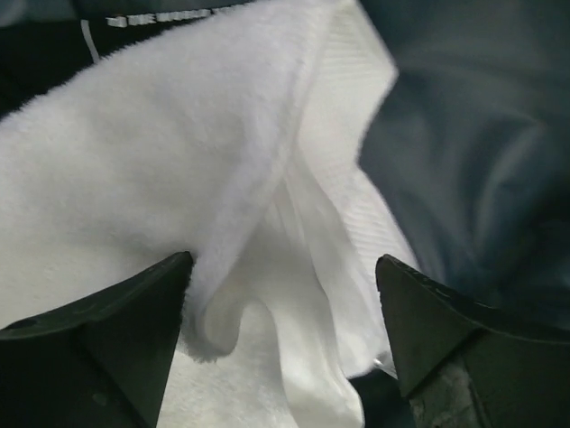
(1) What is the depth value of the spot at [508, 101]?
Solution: 19.3 centimetres.
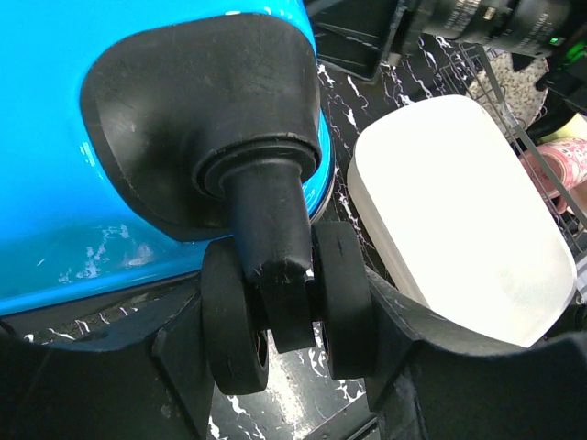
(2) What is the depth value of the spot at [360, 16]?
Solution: 23.6 centimetres.
